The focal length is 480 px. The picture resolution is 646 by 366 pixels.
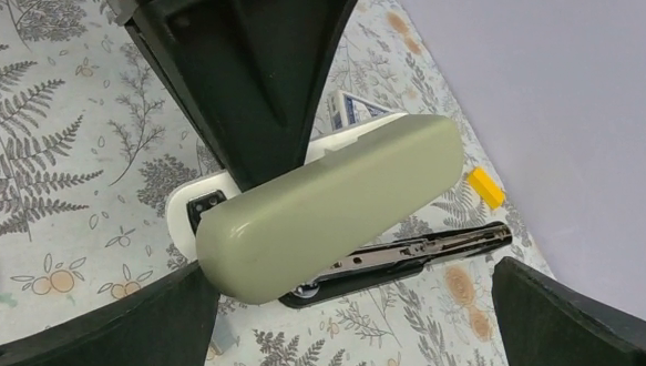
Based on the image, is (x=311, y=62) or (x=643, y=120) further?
(x=643, y=120)

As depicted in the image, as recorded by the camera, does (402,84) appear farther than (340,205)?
Yes

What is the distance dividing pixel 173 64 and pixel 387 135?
7.1cm

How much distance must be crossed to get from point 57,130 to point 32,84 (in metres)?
0.036

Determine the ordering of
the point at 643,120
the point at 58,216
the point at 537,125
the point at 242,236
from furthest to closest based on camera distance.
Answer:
the point at 537,125 → the point at 643,120 → the point at 58,216 → the point at 242,236

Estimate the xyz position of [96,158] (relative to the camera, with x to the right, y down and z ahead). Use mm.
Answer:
(-145, -16, 320)

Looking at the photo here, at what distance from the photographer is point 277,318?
1.076ft

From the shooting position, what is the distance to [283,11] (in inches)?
6.13

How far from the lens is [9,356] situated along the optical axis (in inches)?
3.03

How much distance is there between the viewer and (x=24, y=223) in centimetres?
27.5

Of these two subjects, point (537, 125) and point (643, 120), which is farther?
point (537, 125)

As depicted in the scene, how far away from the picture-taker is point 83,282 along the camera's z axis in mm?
275

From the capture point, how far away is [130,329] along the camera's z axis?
0.095 m

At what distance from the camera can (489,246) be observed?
47.1 centimetres

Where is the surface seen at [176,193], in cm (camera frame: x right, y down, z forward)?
(-4.9, 0.4, 16.6)

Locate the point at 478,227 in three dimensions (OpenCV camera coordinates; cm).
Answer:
(15.7, 4.5, 47.3)

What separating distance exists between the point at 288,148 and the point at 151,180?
0.636 ft

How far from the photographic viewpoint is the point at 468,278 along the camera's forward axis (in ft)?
1.521

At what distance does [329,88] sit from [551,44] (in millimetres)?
272

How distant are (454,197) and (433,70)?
0.218 metres

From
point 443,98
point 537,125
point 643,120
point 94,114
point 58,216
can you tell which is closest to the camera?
point 58,216

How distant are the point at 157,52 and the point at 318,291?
238 millimetres

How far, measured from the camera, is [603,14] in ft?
1.658
